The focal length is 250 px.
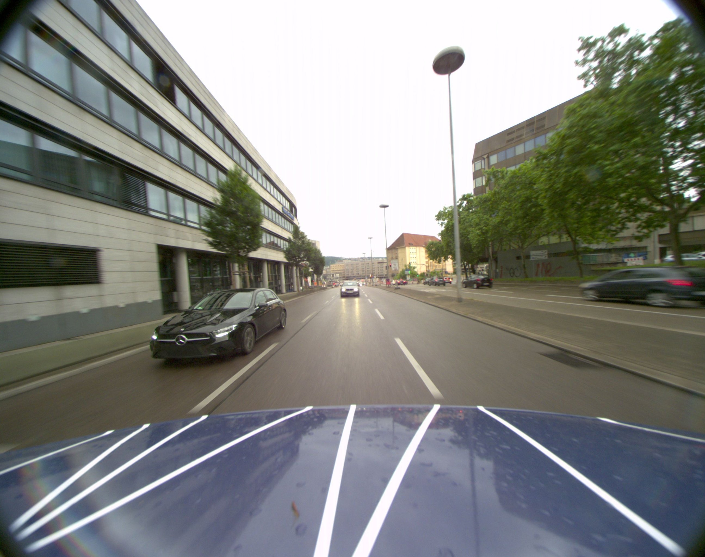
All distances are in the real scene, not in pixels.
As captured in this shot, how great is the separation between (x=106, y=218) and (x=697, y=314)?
71.5 feet

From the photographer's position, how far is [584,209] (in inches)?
869

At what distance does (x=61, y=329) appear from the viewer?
8.72 m

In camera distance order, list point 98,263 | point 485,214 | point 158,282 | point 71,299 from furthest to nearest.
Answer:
point 485,214, point 158,282, point 98,263, point 71,299

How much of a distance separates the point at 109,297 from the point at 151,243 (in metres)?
3.56

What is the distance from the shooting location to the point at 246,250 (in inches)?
546

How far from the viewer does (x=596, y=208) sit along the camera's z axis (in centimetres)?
2116

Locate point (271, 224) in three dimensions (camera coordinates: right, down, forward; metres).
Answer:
(-10.67, -7.35, 32.12)

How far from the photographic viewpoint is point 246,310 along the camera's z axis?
6.82 meters

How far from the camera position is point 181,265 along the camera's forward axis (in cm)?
1592

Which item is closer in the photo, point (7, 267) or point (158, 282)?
point (7, 267)

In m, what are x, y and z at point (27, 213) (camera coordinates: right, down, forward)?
(-10.63, -2.21, 8.07)

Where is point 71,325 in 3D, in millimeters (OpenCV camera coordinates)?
(-10377, 1612, 9115)

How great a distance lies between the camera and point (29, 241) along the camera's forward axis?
8.06 m

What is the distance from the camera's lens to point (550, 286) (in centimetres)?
2434

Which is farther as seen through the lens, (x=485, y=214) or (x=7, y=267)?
(x=485, y=214)

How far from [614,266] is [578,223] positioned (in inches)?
470

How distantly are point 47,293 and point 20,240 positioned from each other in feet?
5.91

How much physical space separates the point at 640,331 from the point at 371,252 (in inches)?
2433

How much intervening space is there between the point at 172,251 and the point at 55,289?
26.1 ft

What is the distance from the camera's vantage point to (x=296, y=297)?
2235 centimetres

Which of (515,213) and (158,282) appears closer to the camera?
(158,282)

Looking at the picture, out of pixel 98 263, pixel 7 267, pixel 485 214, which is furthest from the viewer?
pixel 485 214
